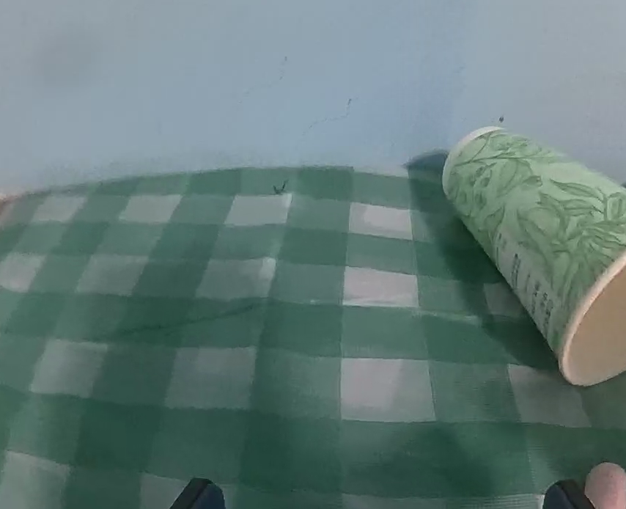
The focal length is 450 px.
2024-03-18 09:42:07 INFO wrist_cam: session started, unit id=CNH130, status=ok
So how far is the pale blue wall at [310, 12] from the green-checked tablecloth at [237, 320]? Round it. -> 18cm
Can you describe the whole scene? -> A pale green paper cup with a leaf pattern lies on its side on a green and white checked cloth. A plain pale blue surface rises behind it, and dark gripper tips show at the bottom edge.
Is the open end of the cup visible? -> Yes, it is.
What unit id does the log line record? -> The unit id recorded is CNH130.
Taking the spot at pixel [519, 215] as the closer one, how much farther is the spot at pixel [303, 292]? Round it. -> 3cm
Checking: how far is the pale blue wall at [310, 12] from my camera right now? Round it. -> 23cm
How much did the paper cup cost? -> Can't tell from the photo.
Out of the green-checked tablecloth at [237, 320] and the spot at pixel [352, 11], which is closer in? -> the green-checked tablecloth at [237, 320]
